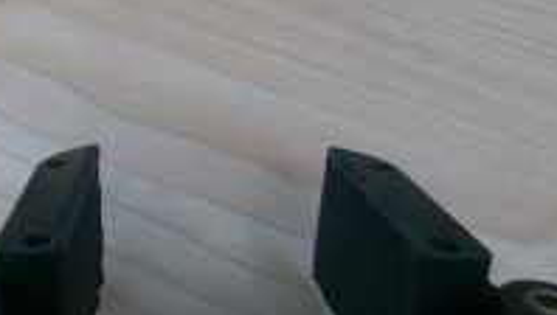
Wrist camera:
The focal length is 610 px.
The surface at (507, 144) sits 0.140 m from the camera.
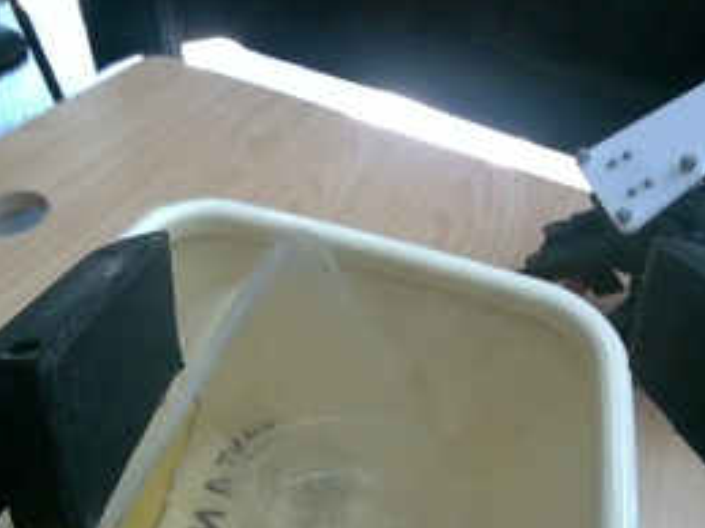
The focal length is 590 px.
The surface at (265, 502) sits 0.265 m from the camera.
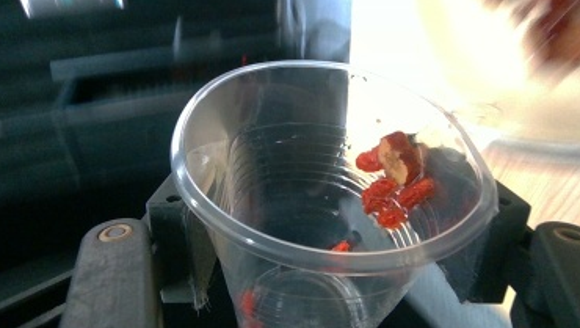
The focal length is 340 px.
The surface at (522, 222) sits 0.074 m from the camera.
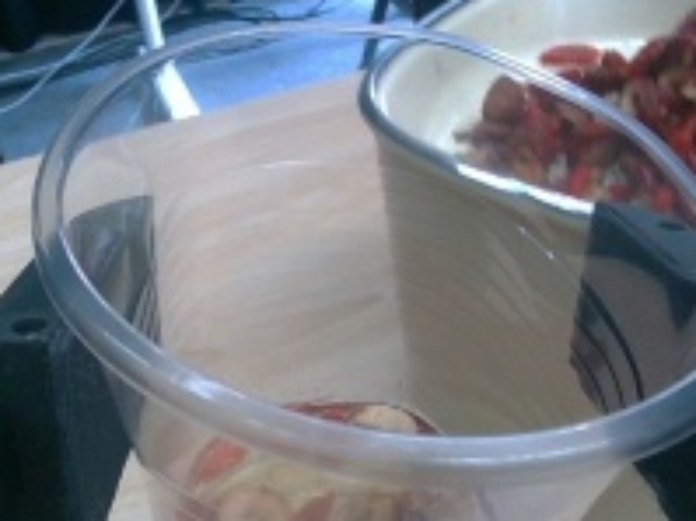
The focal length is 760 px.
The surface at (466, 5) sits 0.231 m from the camera.
